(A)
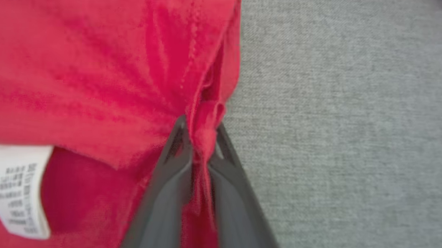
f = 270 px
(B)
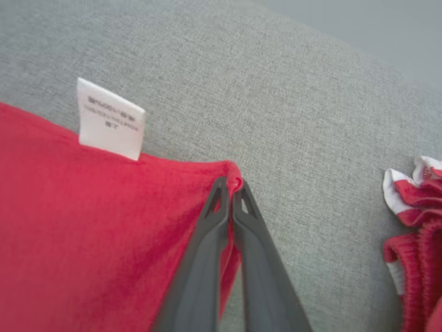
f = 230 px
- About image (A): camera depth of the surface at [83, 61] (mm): 101
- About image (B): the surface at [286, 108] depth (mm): 155
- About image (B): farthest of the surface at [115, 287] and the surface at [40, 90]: surface at [40, 90]
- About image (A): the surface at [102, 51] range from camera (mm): 102
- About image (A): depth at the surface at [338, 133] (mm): 118
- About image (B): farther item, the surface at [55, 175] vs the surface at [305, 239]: surface at [305, 239]
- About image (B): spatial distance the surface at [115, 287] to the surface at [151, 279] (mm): 15
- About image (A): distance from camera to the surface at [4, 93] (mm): 94
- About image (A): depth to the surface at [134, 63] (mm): 102
